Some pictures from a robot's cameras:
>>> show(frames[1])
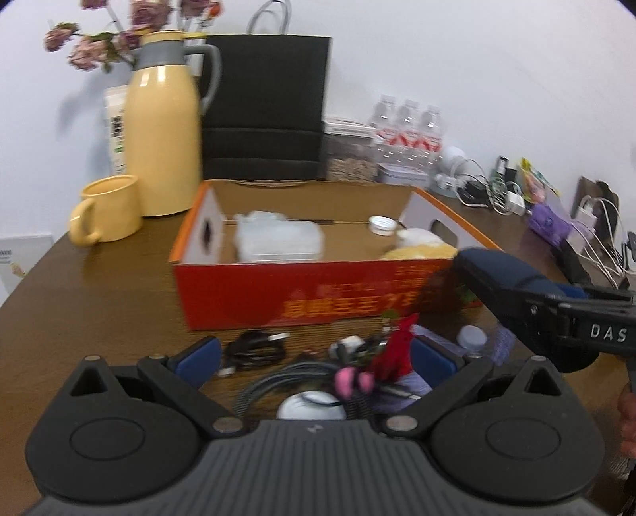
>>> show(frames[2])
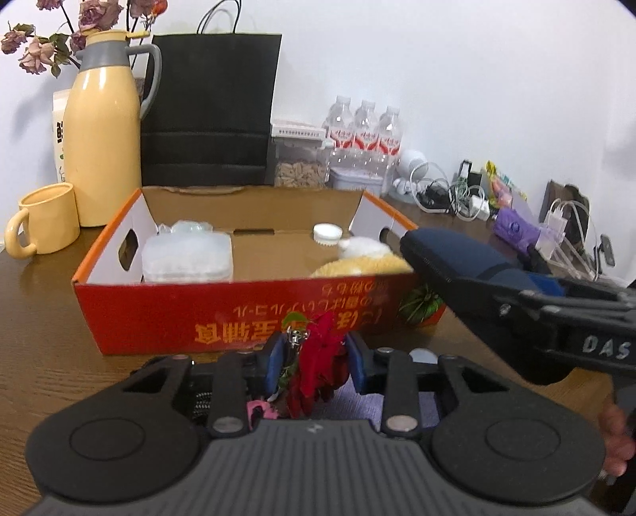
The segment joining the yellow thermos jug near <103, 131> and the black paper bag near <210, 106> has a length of 21cm.
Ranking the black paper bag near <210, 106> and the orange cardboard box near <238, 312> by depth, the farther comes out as the black paper bag.
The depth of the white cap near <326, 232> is 41cm.
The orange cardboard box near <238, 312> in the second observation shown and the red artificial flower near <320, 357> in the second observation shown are 9cm apart.
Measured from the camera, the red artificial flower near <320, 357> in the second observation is 13cm away.
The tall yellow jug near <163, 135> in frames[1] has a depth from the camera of 38cm.
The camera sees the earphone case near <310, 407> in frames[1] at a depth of 18cm.
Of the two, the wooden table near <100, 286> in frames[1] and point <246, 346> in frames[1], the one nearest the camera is point <246, 346> in frames[1].
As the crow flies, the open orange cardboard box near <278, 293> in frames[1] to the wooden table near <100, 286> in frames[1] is 23cm.
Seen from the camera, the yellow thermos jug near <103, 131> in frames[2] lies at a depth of 31cm.
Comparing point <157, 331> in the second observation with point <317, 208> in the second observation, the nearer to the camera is point <157, 331> in the second observation.
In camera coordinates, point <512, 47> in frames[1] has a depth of 54cm.
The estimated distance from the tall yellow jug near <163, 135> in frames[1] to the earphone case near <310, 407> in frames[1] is 42cm.
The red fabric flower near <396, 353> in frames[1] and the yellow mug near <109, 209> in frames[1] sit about 40cm from each other.
